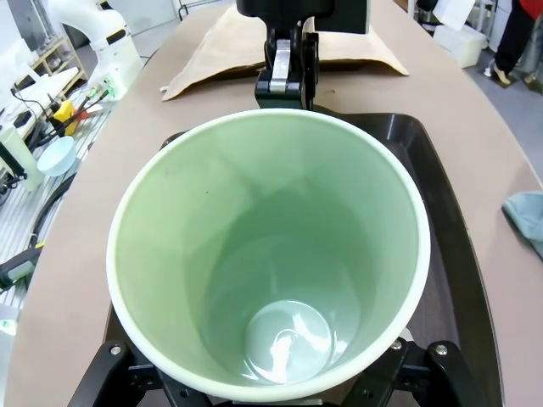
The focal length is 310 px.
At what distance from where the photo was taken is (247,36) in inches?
20.56

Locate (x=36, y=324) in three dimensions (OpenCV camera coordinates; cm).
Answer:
(-25.2, 12.0, 23.8)

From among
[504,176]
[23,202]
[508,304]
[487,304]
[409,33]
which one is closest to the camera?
[487,304]

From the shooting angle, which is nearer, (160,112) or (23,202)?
(160,112)

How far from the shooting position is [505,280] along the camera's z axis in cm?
20.4

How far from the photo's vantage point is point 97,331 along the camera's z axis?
0.229 metres

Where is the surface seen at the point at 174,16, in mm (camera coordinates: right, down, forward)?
(-1390, -2674, 3486)

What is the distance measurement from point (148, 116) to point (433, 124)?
15.41 inches

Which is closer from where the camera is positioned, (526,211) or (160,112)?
(526,211)

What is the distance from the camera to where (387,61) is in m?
0.399

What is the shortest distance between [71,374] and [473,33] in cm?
280.5

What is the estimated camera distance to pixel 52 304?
250mm

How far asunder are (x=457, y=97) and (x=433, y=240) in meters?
0.250

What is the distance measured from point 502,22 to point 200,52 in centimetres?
284.0

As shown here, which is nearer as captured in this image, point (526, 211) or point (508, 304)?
point (508, 304)

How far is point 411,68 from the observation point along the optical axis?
1.342 ft

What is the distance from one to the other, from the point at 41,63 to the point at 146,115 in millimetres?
3050

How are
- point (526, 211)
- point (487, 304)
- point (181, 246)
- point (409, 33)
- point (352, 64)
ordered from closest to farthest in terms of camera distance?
point (181, 246)
point (487, 304)
point (526, 211)
point (352, 64)
point (409, 33)

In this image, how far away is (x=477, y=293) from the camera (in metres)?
0.182

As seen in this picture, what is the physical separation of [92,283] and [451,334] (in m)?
0.320

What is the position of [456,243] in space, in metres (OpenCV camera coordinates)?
(0.142, 0.026, 0.212)

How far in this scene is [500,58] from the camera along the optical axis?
5.614 ft

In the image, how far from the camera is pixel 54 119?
0.664 meters
